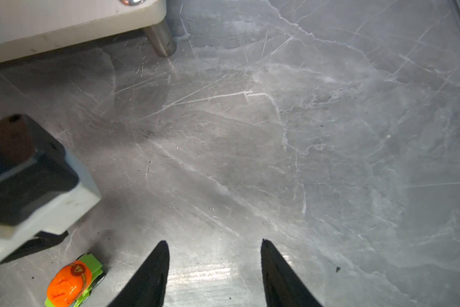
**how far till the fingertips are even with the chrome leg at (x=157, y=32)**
134 millimetres.

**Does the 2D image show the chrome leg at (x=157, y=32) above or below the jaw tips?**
Above.

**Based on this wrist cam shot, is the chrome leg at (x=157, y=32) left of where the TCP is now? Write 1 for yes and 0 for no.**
1

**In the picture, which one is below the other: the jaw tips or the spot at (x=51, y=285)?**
The spot at (x=51, y=285).

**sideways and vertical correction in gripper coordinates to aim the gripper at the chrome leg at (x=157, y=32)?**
52 millimetres left, 106 millimetres up.

